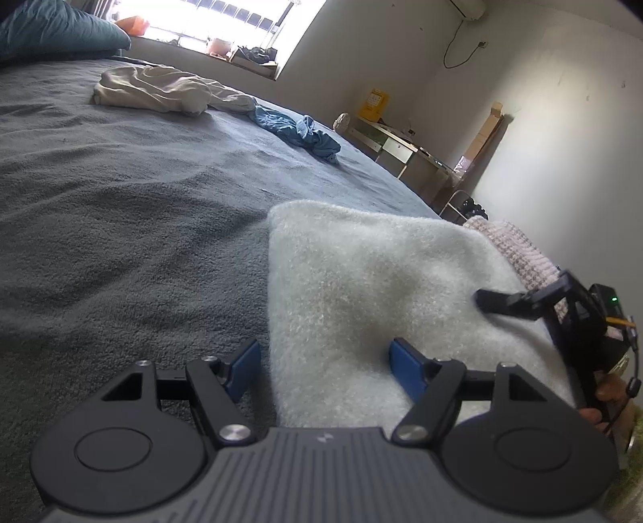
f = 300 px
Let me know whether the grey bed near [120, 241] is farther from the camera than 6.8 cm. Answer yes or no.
yes
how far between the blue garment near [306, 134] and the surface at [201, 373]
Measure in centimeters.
About 68.9 cm.
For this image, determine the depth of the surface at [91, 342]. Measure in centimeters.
Depth: 11.0 cm.
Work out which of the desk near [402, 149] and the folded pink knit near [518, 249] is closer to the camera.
The closer one is the folded pink knit.
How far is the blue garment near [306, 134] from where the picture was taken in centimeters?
66.8 cm from the camera.
